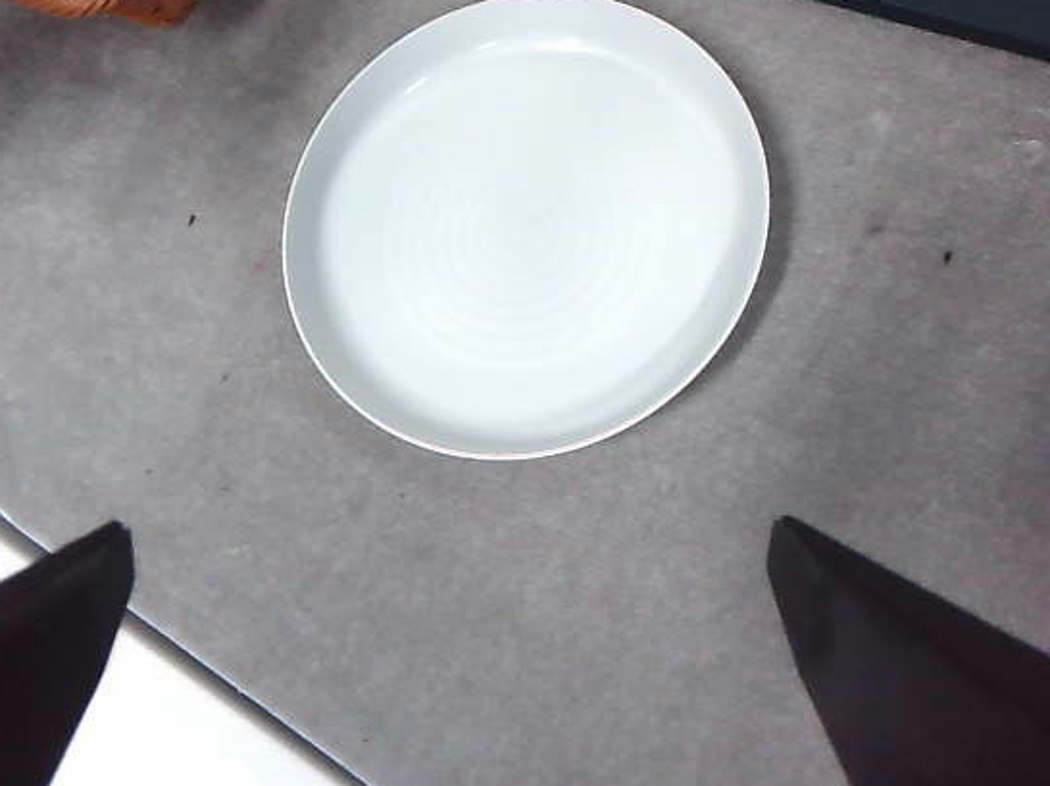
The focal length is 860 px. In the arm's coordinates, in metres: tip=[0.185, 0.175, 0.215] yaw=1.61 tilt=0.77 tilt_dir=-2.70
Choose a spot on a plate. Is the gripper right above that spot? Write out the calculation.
Plate: at (525, 212)
Going straight down, the gripper lands at: (647, 598)
Offset right in the image ≈ -0.037 m
Offset up in the image ≈ 0.145 m
Image right, in the arm's axes = (cos(yaw), sin(yaw)) = (cos(1.61), sin(1.61)) = (-0.039, 0.999)
Image up, in the arm's axes = (-sin(yaw), cos(yaw)) = (-0.999, -0.039)
Move = offset right · image right + offset up · image up = -0.037 · (-0.039, 0.999) + 0.145 · (-0.999, -0.039) = (-0.143, -0.043) m
Target = tip + move = (0.185, 0.175) + (-0.143, -0.043) = (0.042, 0.132) m
Distance to move = √((-0.143)² + (-0.043)²) = 0.149 m
Lined up (within 0.02 m)? 0.149 ≥ 0.02, so no
